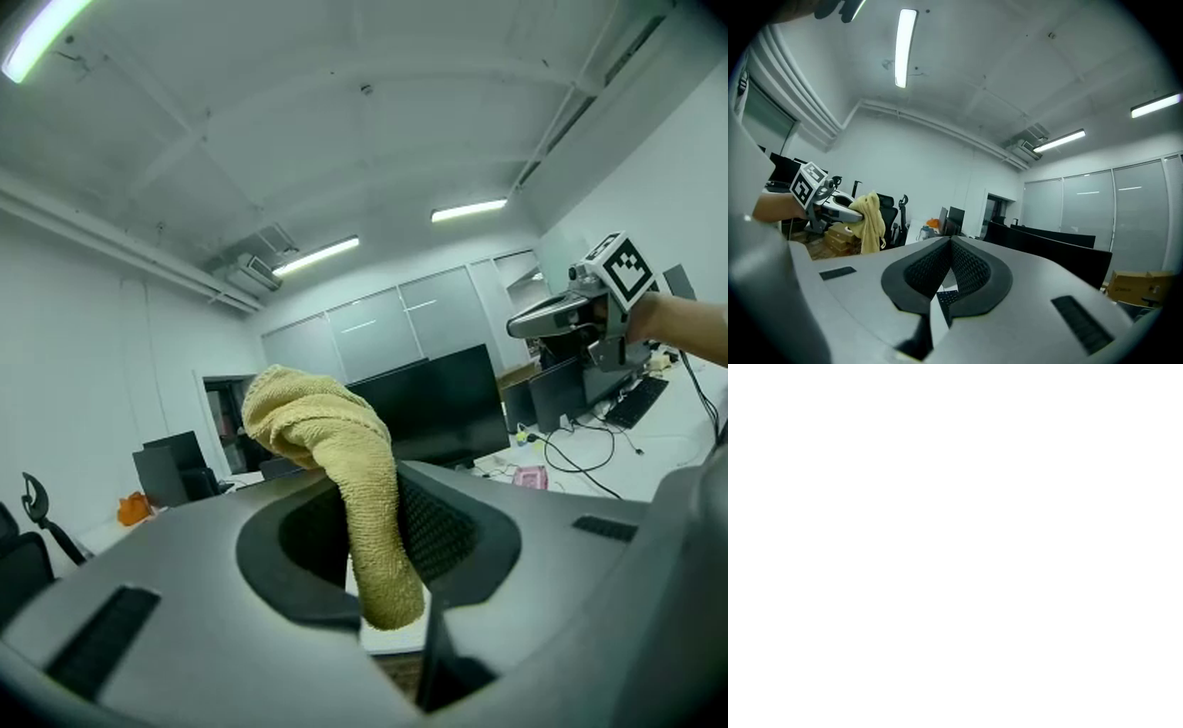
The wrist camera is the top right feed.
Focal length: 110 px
Operator: Where along the depth axis is the spot at [899, 111], counting from the camera in metres? Format: JSON
Robot: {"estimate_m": 1.90}
Operator: Check which of the spot at [896, 185] and the spot at [942, 140] is farther from the camera. Format: JSON
Robot: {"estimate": "spot at [942, 140]"}
Operator: Is the distance from the camera to the spot at [1012, 89] greater than the distance to the spot at [964, 228]? Format: JSON
Robot: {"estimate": false}
Operator: The spot at [884, 187] is how far from the camera in metres? Format: JSON
Robot: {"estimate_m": 2.05}
Operator: Say the depth of the spot at [981, 215]. I need it in metres. Format: JSON
Robot: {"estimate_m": 2.71}
